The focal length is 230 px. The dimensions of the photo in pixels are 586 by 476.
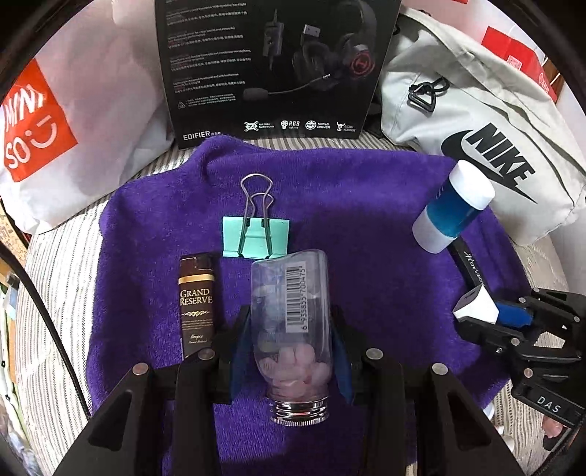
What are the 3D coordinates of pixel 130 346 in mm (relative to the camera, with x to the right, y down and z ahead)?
(-88, 52, 94)

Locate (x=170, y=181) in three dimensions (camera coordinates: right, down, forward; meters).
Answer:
(-0.080, -0.048, 0.130)

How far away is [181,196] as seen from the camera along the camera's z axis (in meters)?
0.135

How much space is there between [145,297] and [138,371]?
2.64 inches

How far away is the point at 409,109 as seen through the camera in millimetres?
183

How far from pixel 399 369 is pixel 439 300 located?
0.346 ft

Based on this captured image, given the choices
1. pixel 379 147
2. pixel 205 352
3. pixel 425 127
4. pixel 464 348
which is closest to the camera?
pixel 205 352

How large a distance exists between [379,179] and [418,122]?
10.4cm

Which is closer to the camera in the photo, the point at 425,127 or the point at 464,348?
the point at 464,348

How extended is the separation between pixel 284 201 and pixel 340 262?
0.200 ft

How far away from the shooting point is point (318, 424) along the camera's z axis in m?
0.096

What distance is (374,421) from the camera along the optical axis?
0.047 meters

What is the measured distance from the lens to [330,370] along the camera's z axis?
8.6 cm

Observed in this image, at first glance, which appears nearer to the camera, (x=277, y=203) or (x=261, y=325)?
(x=261, y=325)

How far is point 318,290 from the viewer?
9.5 centimetres

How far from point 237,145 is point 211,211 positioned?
0.182ft

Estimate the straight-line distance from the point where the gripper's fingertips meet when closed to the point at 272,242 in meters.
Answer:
0.043

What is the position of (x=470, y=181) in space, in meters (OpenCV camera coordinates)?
(0.112, -0.045, 0.101)

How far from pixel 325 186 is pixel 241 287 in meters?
0.101

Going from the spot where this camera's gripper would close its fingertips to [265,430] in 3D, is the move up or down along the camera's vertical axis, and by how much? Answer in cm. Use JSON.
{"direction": "down", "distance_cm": 6.0}

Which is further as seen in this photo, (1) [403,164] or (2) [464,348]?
(1) [403,164]

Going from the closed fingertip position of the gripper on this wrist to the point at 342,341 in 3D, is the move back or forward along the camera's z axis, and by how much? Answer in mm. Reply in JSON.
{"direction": "back", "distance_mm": 48}

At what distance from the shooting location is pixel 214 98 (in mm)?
159

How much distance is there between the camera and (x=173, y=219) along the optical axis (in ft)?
0.456

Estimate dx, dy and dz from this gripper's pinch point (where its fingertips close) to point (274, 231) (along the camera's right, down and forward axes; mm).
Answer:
(-9, -48, 2)

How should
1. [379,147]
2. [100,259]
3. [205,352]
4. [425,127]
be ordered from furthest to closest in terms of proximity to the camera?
[379,147]
[425,127]
[100,259]
[205,352]

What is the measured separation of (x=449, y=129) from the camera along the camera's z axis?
16.7 cm
